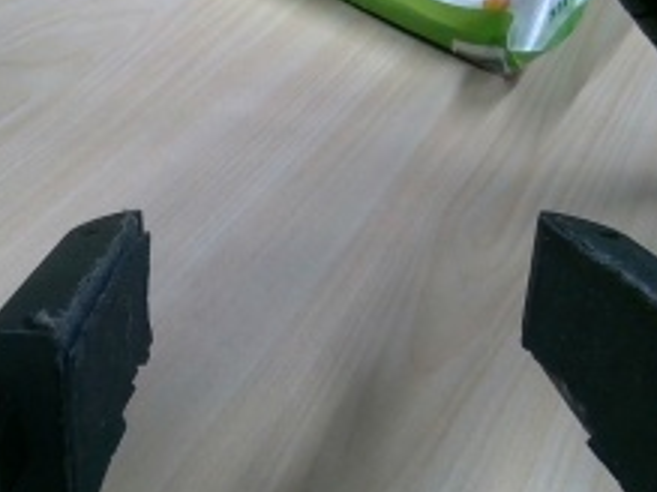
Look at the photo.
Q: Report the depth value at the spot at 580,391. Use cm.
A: The camera is 9.2 centimeters from the spot at 580,391.
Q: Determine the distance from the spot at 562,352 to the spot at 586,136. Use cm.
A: About 18.1 centimeters.
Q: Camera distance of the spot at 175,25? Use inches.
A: 10.3 inches from the camera.
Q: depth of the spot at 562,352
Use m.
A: About 0.097 meters.
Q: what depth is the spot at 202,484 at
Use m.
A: About 0.153 meters.
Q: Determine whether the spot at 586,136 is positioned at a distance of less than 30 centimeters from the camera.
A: Yes.
